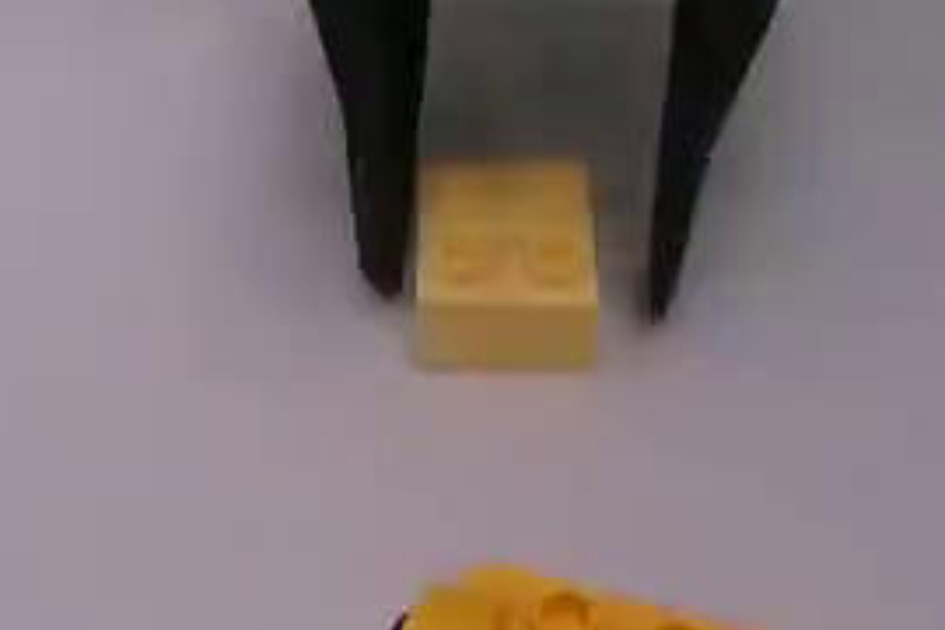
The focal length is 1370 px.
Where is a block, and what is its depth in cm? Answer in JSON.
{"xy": [505, 274], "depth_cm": 24.8}
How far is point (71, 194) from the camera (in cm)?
29.1
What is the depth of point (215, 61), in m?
0.320
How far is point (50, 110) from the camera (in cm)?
31.0
